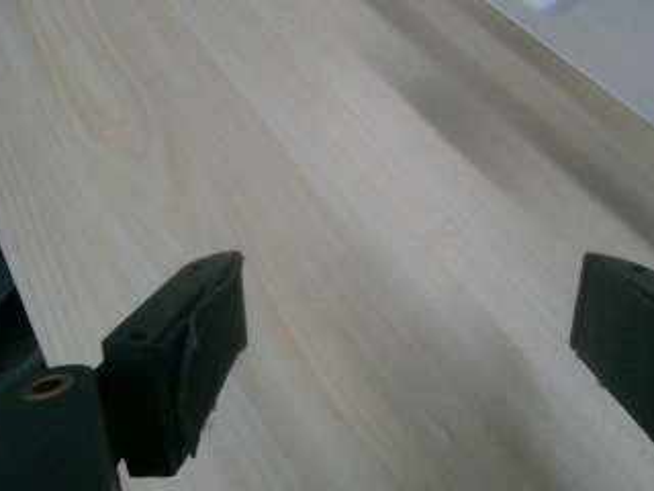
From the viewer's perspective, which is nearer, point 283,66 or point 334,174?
point 334,174

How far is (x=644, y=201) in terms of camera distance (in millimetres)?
135

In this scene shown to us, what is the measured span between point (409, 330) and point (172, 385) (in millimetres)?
84

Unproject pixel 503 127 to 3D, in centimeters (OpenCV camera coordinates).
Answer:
(6.4, -4.2, 15.4)

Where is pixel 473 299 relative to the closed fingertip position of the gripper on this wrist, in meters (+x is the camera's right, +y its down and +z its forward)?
(0.027, 0.010, 0.024)

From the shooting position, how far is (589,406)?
11.9 centimetres

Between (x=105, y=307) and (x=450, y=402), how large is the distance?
4.70 inches

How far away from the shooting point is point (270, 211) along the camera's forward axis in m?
0.161

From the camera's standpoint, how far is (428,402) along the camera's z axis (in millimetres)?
128

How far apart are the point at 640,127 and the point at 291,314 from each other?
13.6 cm

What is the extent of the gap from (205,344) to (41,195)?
14.4cm

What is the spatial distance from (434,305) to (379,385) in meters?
0.030

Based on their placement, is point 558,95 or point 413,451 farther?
point 558,95

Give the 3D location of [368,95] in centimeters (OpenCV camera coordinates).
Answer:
(1.7, -5.8, 17.1)

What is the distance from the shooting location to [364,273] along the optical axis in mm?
146

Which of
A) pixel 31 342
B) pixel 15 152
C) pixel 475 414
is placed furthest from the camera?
pixel 31 342

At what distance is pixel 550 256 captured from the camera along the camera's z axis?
13.5 cm

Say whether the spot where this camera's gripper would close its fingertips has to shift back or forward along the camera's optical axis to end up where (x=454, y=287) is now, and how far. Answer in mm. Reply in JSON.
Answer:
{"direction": "forward", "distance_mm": 27}

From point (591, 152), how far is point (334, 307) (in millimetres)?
103

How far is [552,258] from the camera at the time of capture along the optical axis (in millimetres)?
135

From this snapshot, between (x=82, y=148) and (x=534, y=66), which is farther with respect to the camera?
(x=82, y=148)

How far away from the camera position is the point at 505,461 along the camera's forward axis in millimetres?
118

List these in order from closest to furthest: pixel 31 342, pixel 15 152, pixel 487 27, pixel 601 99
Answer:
pixel 601 99
pixel 487 27
pixel 15 152
pixel 31 342

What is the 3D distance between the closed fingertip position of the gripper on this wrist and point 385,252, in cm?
3.6

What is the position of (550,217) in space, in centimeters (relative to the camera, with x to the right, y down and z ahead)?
(7.4, -0.9, 13.9)

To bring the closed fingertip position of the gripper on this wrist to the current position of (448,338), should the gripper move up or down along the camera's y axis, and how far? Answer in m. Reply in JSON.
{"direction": "down", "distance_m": 0.022}

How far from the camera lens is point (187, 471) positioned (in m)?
0.135
